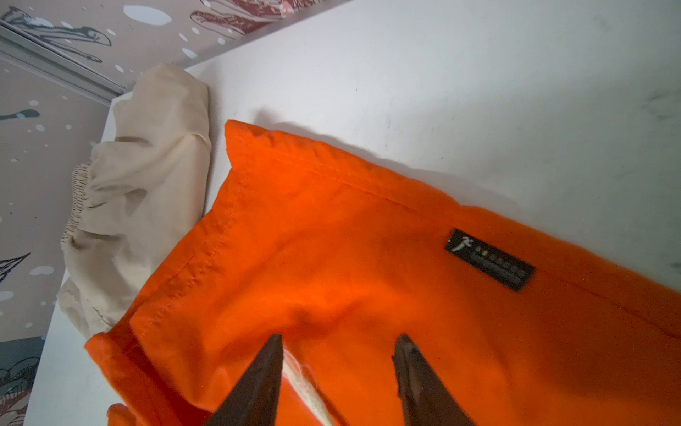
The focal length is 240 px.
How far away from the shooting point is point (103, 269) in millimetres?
272

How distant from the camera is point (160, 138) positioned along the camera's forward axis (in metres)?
0.252

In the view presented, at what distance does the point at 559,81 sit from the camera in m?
0.129

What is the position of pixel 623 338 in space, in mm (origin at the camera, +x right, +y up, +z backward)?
(121, -51, -101)

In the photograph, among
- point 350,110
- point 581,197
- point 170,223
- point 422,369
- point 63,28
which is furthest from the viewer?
point 63,28

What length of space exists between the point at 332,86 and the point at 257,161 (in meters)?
0.089

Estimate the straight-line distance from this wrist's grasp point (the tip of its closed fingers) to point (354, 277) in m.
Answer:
0.065

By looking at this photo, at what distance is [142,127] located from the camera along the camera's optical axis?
0.261m

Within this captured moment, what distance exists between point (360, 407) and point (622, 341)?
0.420 ft

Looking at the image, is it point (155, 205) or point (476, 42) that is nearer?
point (476, 42)

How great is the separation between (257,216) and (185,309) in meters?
0.098

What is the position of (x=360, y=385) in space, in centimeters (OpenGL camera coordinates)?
(1.3, -9.9, -14.3)

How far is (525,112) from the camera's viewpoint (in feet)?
0.438

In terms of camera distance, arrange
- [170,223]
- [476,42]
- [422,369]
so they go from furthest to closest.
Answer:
[170,223] > [476,42] > [422,369]

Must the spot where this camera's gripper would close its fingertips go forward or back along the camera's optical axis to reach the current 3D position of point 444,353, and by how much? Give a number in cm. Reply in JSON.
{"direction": "forward", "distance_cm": 3.4}

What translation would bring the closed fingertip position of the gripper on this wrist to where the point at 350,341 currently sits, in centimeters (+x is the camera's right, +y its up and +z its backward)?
(0.8, -2.8, -5.7)

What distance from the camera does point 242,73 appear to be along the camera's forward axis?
0.270m

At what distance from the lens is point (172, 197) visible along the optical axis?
0.801 ft

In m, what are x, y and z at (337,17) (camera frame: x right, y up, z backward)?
(-0.002, 0.162, -0.215)

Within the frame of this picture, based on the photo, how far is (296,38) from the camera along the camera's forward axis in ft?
0.775

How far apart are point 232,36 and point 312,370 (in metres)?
0.387

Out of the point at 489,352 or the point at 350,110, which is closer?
the point at 489,352

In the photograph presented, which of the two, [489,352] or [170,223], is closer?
[489,352]

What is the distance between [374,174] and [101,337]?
9.69 inches

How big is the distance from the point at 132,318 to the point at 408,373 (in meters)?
0.239

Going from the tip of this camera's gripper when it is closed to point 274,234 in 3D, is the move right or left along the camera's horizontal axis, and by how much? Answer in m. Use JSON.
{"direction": "left", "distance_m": 0.052}

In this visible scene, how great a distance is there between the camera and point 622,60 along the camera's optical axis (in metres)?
0.118
